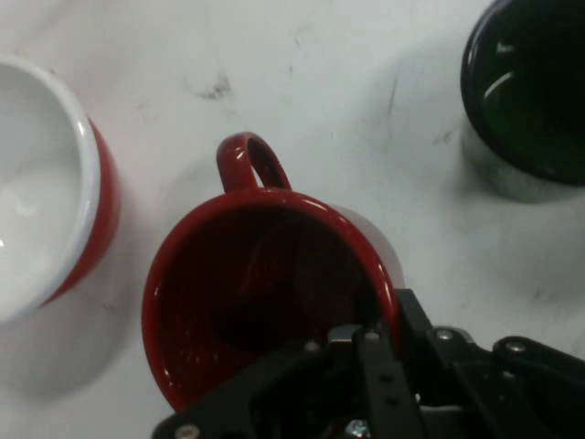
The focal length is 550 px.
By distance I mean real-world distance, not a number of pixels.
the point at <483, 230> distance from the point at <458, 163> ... 0.037 metres
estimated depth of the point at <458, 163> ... 0.290 metres
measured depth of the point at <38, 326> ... 0.336 metres
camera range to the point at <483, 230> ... 0.283 metres
